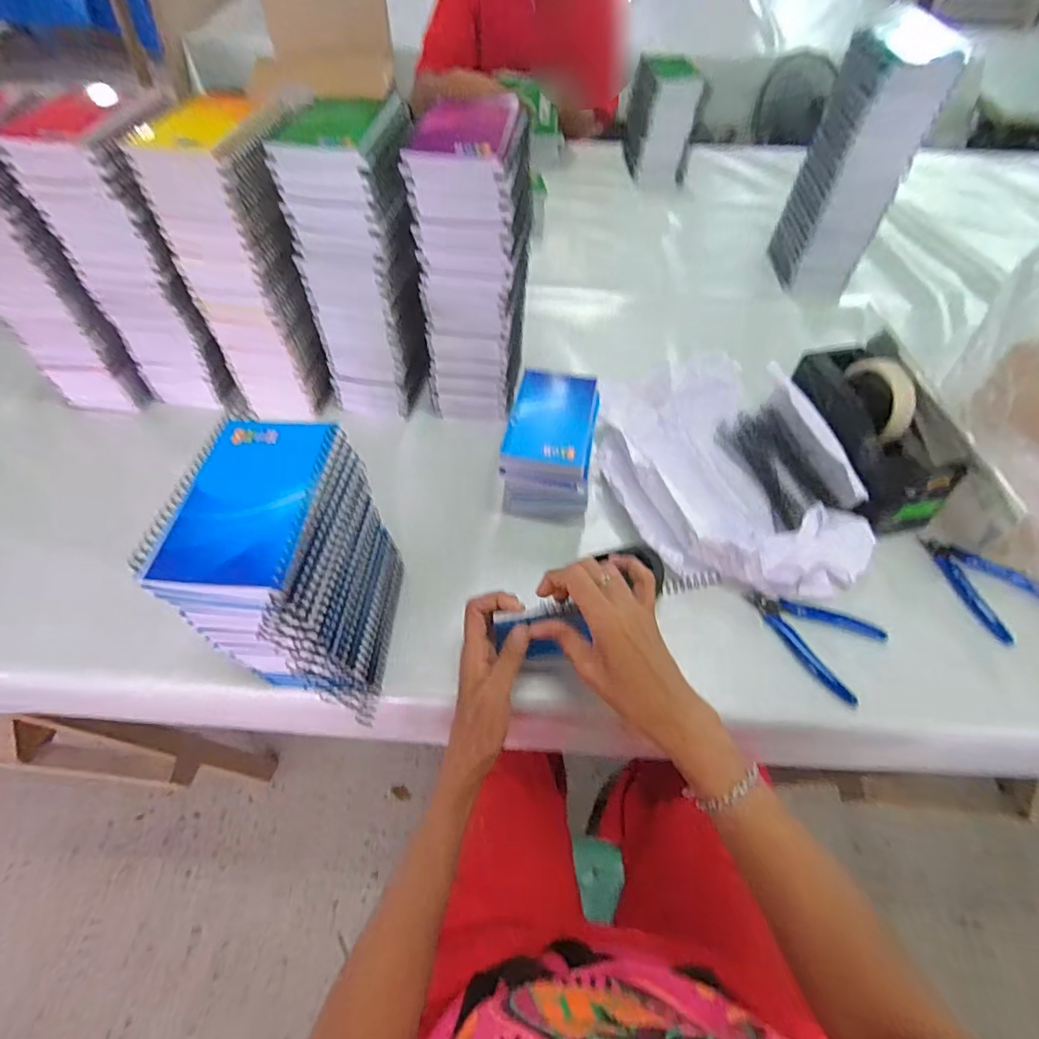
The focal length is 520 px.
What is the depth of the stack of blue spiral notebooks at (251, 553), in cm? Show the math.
Edge pixels: (135, 551), (375, 710)
Physical size: about 22.7 cm
Apparent size = sqrt((375 - 135)^2 + (710 - 551)^2) = 288 px
Depth = focal length * physical size / apparent size = 520 * 22.7 / 288 = 41.0 cm
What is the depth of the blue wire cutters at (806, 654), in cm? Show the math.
Edge pixels: (749, 595), (856, 707)
Physical size: about 14.6 cm
Apparent size = sqrt((856 - 749)^2 + (707 - 595)^2) = 155 px
Depth = focal length * physical size / apparent size = 520 * 14.6 / 155 = 49.0 cm
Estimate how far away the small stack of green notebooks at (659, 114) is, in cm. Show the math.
Edge pixels: (677, 55), (643, 188)
Physical size: about 26.0 cm
Apparent size = sqrt((677 - 643)^2 + (188 - 55)^2) = 137 px
Depth = focal length * physical size / apparent size = 520 * 26.0 / 137 = 98.7 cm
